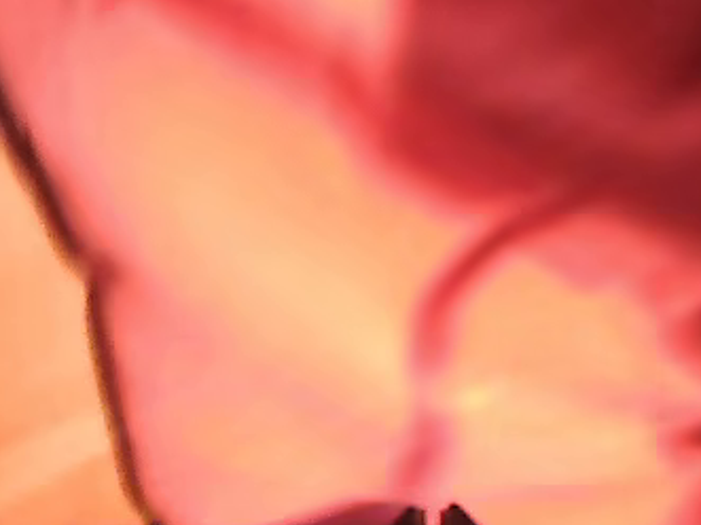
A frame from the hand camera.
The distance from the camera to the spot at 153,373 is 15 cm.
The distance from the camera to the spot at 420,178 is 16 cm.
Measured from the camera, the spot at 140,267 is 14 cm away.
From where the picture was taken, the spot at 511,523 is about 16 cm away.
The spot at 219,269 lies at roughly 15 cm from the camera.
